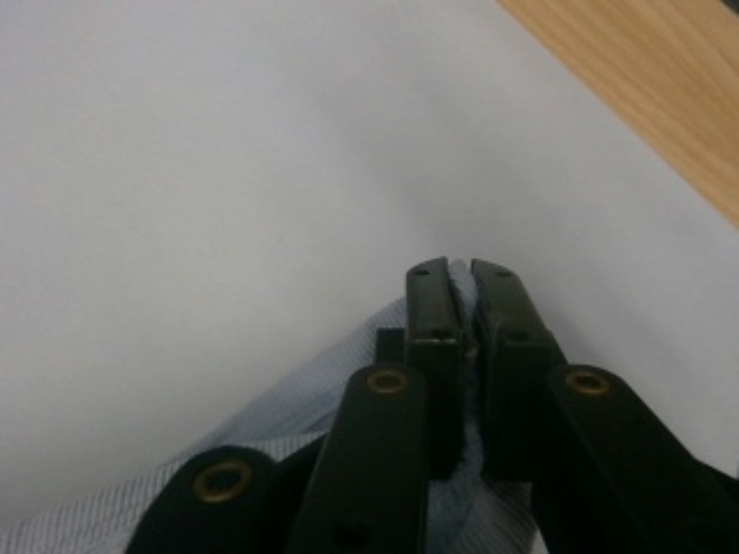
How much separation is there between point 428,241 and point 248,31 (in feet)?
0.32

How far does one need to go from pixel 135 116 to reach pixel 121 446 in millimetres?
101

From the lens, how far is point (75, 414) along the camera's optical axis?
0.14 metres

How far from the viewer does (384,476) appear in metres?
0.06

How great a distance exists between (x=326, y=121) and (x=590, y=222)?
0.300 ft

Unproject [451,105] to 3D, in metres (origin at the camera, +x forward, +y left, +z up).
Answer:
(0.168, -0.028, 0.058)

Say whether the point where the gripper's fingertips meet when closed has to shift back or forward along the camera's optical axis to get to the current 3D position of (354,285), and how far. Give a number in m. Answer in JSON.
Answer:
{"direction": "forward", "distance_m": 0.039}

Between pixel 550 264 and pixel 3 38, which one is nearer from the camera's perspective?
pixel 550 264

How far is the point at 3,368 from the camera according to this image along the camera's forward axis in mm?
144

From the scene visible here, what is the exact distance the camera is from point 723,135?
18.8cm

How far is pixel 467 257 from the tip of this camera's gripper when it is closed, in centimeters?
4.4

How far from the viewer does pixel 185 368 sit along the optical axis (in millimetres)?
143

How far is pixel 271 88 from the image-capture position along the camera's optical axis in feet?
0.56

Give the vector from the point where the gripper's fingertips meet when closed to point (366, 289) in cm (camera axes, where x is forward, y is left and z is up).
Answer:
(3.8, 1.8, 0.3)

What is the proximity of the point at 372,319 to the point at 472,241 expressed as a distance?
43mm

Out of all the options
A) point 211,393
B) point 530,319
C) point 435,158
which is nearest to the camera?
point 530,319

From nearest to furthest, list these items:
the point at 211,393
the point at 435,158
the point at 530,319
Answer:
the point at 530,319
the point at 211,393
the point at 435,158

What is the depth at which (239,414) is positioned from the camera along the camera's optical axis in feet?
0.41

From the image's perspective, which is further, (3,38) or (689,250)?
(3,38)

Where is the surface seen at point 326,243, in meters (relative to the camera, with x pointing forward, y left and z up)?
(0.154, 0.013, 0.010)

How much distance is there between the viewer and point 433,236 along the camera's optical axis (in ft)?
0.51

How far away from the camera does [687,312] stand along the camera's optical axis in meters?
0.15

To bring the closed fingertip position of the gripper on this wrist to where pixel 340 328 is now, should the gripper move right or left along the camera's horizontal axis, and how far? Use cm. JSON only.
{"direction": "left", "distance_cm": 2.5}

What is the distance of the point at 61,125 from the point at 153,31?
0.04 metres

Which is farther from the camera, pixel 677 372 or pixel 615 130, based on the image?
pixel 615 130

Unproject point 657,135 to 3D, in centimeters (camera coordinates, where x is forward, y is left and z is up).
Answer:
(18.7, -11.2, 5.6)

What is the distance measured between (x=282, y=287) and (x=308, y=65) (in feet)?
0.26
